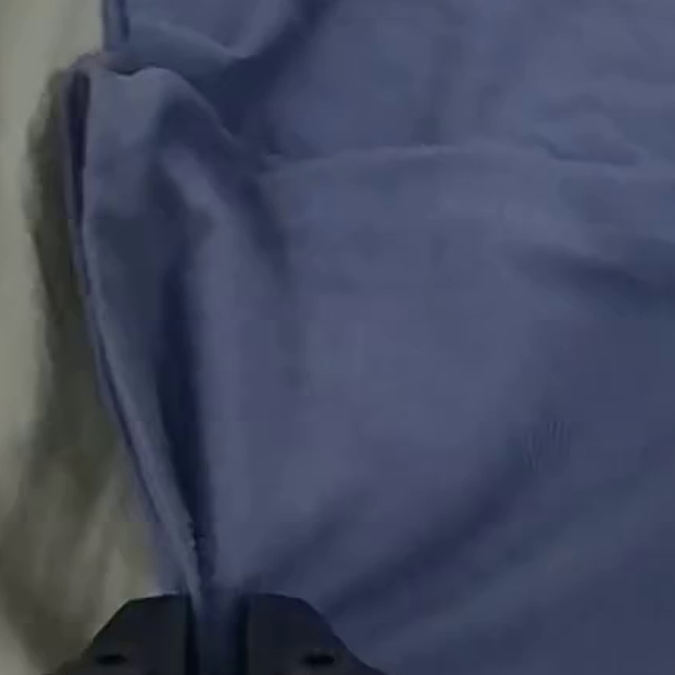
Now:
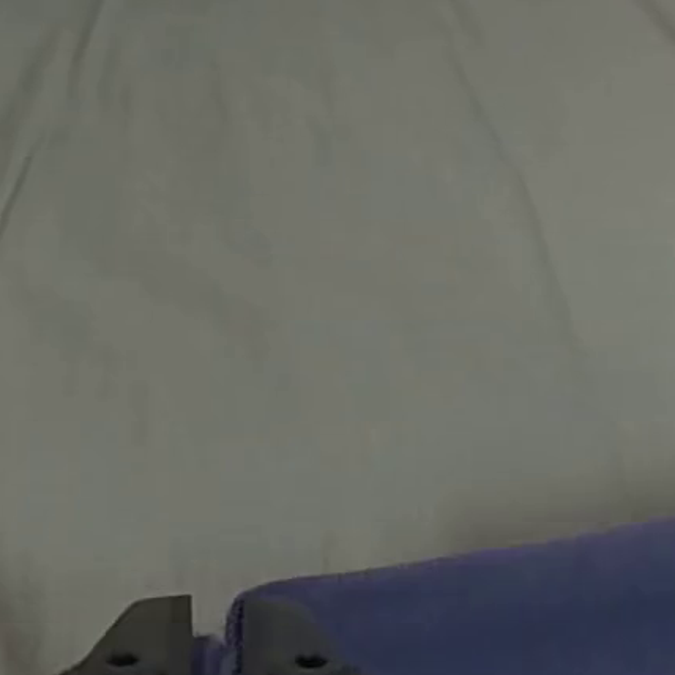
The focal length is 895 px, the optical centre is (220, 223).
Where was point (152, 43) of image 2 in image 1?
out of view
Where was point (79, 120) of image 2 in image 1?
out of view
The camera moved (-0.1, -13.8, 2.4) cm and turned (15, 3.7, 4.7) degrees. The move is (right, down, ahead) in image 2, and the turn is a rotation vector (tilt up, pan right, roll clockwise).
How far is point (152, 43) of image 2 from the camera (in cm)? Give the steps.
In image 1: out of view, so can't triangulate
Estimated depth ~ 58.6 cm
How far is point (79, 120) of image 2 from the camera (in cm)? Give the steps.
In image 1: out of view, so can't triangulate
Estimated depth ~ 50.2 cm
